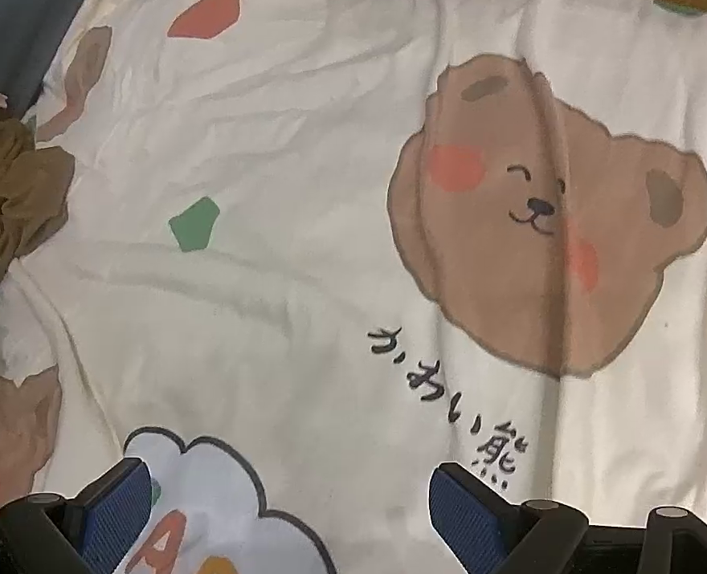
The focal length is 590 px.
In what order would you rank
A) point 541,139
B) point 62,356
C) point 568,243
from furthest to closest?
point 62,356, point 541,139, point 568,243

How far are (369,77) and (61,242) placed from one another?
279 mm

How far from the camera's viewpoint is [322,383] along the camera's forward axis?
0.968 ft

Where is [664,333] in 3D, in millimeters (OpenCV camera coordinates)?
(138, 18, 241)

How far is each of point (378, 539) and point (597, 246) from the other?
17.0 centimetres

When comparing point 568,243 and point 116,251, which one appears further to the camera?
point 116,251

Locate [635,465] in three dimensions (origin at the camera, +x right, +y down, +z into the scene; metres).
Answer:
(0.114, 0.068, 0.213)

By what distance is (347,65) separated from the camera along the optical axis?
44.0 centimetres

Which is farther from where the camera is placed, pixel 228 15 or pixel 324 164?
pixel 228 15

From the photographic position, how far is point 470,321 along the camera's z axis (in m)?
0.28

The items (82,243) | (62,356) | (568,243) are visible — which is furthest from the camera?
(82,243)

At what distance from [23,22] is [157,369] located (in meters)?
0.51

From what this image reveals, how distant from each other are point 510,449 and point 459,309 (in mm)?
76

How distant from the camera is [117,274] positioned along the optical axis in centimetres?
40.6

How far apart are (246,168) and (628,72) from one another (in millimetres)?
267

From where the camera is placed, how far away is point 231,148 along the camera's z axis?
43.7 cm

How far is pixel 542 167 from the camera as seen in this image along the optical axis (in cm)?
31.6

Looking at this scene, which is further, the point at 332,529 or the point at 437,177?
the point at 437,177

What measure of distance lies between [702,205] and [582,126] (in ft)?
0.29

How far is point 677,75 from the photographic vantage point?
1.045ft

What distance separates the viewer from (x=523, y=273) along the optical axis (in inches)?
11.23

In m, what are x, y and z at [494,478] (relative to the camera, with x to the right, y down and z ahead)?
(0.059, 0.078, 0.236)

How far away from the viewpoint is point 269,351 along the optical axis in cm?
31.8
